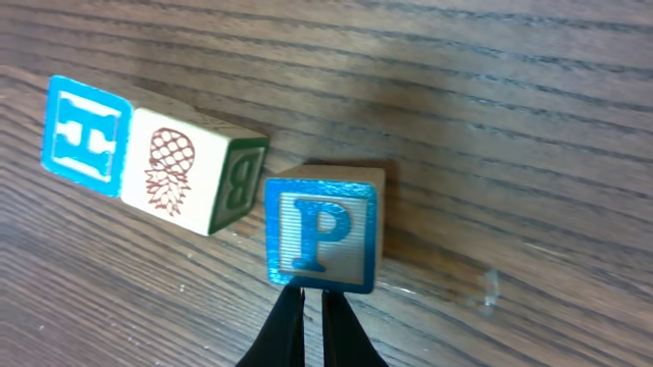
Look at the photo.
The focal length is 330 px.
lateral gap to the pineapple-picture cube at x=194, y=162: left 4 cm
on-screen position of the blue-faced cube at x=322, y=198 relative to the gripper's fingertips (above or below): above
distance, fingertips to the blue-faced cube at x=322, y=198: 3 cm
